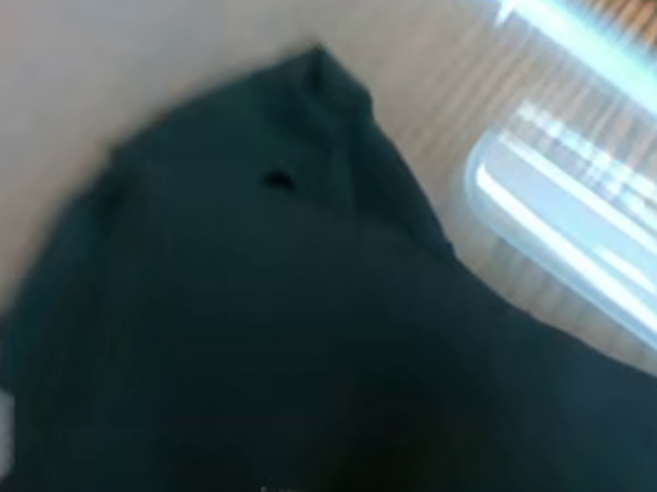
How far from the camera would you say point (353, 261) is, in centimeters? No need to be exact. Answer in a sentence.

The range from the camera to point (353, 261) is 14 cm.

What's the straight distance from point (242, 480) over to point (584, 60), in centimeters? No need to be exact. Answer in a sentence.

Taking depth into account, point (242, 480) and point (584, 60) are 18 cm apart.

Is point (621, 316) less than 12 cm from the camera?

No

